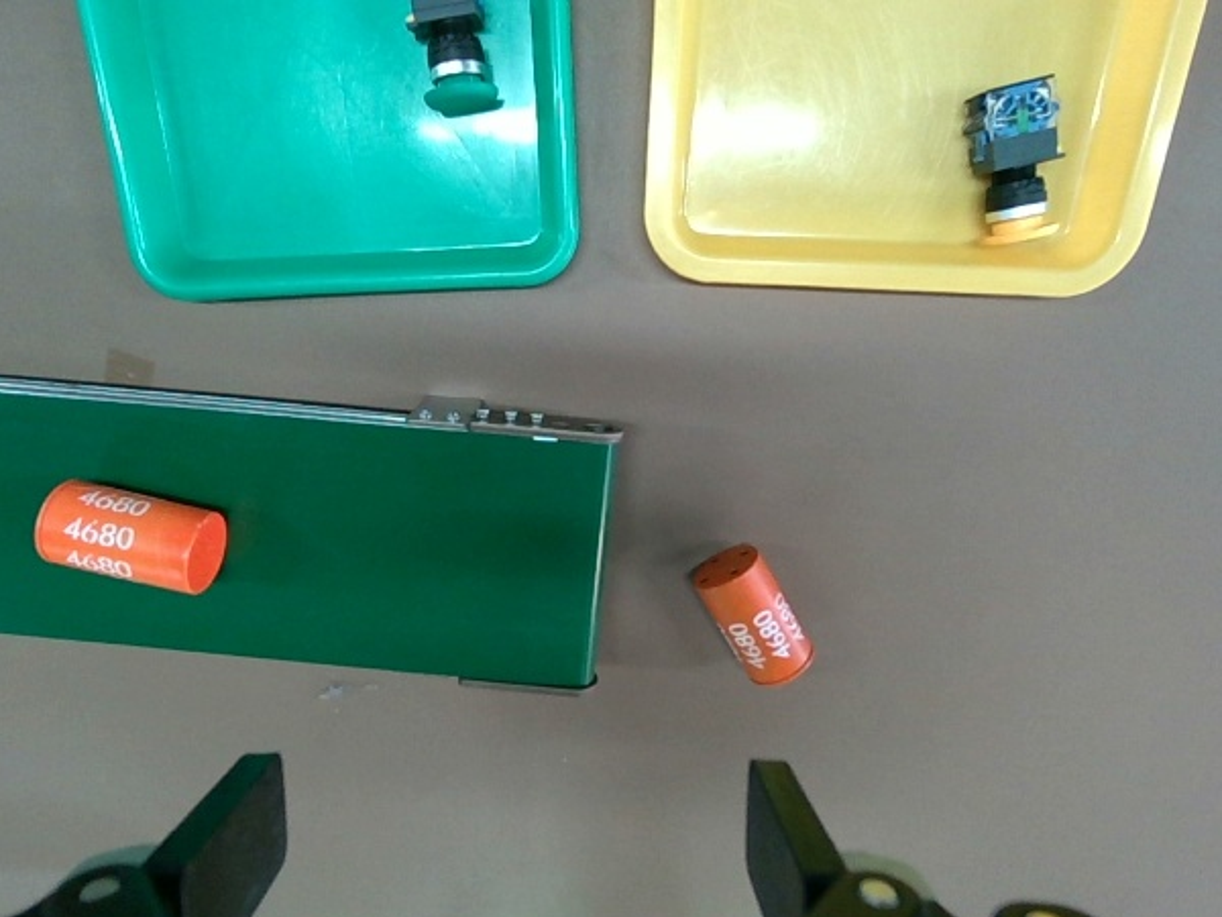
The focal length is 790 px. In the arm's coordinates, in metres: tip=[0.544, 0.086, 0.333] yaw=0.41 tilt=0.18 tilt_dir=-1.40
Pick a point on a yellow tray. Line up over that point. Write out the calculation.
Yellow tray: at (807, 151)
Spot straight below the gripper: (572, 457)
Gap right in the picture ≈ 0.129 m
Gap up in the picture ≈ 0.159 m
Picture right, in the arm's axes = (cos(yaw), sin(yaw)) = (cos(0.41), sin(0.41)) = (0.917, 0.399)
Picture up, in the arm's axes = (-sin(yaw), cos(yaw)) = (-0.399, 0.917)
Move = gap right * picture right + gap up * picture up = 0.129 * (0.917, 0.399) + 0.159 * (-0.399, 0.917) = (0.055, 0.197) m
New position = tip + move = (0.544, 0.086) + (0.055, 0.197) = (0.599, 0.283) m
Length of the move = sqrt(0.055^2 + 0.197^2) = 0.205 m
Lined up already (within 0.02 m)? 0.205 >= 0.02, so no
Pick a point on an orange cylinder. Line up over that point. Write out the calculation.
Orange cylinder: at (106, 530)
Spot straight below the gripper: (572, 457)
Gap right in the picture ≈ -0.248 m
Gap up in the picture ≈ -0.034 m
Picture right, in the arm's axes = (cos(yaw), sin(yaw)) = (cos(0.41), sin(0.41)) = (0.917, 0.399)
Picture up, in the arm's axes = (-sin(yaw), cos(yaw)) = (-0.399, 0.917)
Move = gap right * picture right + gap up * picture up = -0.248 * (0.917, 0.399) + (-0.034) * (-0.399, 0.917) = (-0.214, -0.130) m
New position = tip + move = (0.544, 0.086) + (-0.214, -0.130) = (0.330, -0.044) m
Length of the move = sqrt((-0.214)^2 + (-0.130)^2) = 0.250 m
Lined up already (within 0.02 m)? 0.250 >= 0.02, so no
